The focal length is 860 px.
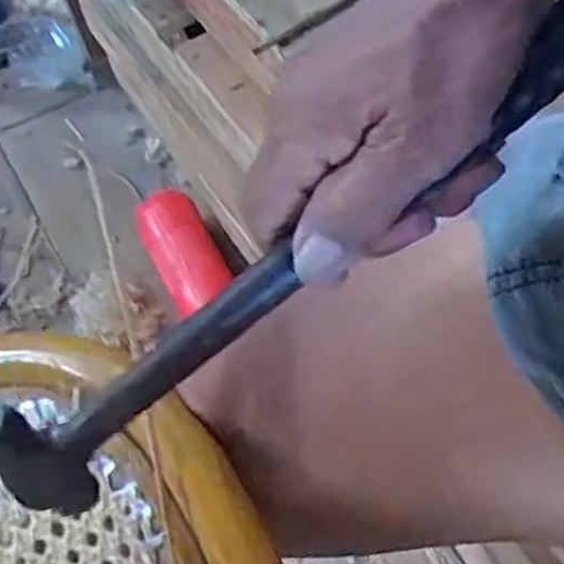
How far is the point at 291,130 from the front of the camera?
0.834 ft

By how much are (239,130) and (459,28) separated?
0.357 meters

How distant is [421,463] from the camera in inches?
12.95

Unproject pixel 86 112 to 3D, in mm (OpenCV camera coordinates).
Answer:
(-199, -175, 898)

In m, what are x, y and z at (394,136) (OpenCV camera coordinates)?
(0.032, -0.041, 0.240)

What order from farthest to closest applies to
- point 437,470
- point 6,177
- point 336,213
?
point 6,177 > point 437,470 > point 336,213

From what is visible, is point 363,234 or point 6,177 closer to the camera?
point 363,234

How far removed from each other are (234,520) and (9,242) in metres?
0.562

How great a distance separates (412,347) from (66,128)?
651 millimetres

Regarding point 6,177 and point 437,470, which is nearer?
point 437,470

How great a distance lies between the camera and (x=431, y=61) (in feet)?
0.776

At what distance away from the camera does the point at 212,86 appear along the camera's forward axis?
61.6 centimetres

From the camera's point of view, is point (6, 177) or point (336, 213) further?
point (6, 177)

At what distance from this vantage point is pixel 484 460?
0.324 metres

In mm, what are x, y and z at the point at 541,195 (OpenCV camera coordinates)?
(101, -34, 328)

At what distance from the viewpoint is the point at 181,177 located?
2.760 feet

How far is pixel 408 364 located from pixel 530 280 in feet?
0.188

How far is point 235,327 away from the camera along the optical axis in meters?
0.270

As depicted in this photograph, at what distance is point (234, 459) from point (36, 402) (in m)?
0.093

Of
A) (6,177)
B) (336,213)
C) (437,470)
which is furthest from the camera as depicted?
(6,177)

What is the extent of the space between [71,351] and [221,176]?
0.362 m

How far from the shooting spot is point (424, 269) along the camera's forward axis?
332mm

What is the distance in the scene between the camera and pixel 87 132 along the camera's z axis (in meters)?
0.877
